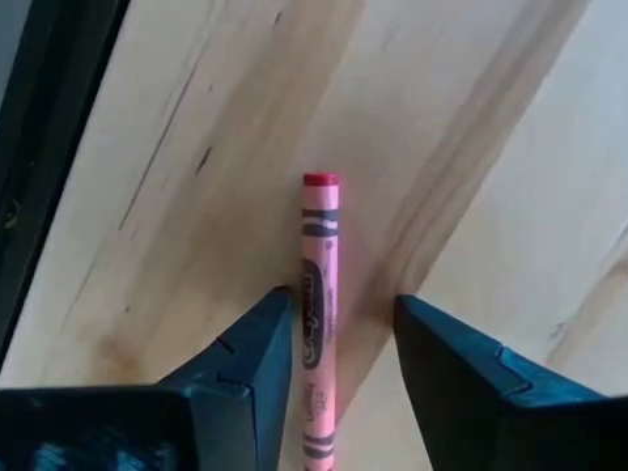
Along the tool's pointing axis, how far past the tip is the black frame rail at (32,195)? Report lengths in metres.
0.012 m
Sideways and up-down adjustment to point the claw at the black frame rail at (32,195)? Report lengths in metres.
left 0.085 m / up 0.027 m
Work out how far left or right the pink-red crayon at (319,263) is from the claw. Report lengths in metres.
left 0.009 m
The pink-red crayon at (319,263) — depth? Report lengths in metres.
0.103 m
